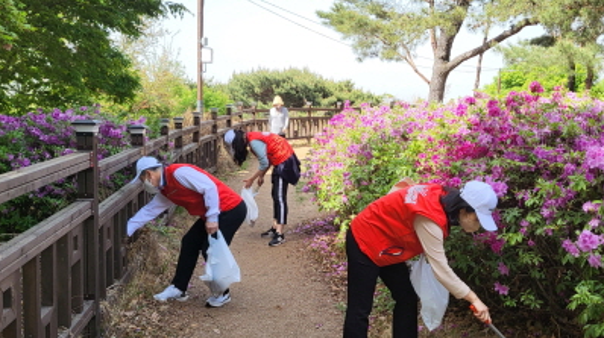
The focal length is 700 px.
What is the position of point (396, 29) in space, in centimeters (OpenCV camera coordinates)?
(358, -526, 2618)

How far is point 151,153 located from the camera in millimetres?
7598

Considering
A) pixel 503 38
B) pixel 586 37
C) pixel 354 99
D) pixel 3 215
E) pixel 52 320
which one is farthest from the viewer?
pixel 354 99

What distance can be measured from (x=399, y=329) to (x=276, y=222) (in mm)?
4400

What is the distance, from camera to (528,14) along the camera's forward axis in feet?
76.5

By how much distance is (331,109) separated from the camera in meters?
27.4

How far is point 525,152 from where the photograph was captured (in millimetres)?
4425

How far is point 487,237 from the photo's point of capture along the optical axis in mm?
4394

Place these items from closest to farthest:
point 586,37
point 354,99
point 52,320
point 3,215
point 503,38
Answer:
point 52,320
point 3,215
point 586,37
point 503,38
point 354,99

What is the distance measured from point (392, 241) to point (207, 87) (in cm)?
2784

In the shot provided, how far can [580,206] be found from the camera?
4032 mm

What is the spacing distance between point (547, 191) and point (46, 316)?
114 inches

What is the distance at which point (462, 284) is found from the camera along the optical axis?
150 inches

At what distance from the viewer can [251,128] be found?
2124 centimetres

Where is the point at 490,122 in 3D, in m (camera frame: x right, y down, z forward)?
(1.34, -0.33, 4.86)

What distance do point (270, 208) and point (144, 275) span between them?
514 cm

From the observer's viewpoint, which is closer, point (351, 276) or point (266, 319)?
point (351, 276)

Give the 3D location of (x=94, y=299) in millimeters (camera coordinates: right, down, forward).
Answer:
(-1373, 870, 4728)

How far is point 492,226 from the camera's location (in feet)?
11.8

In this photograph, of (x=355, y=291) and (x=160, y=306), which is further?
(x=160, y=306)

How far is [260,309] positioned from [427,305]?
2246 mm

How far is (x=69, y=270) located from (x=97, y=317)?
2.56 feet
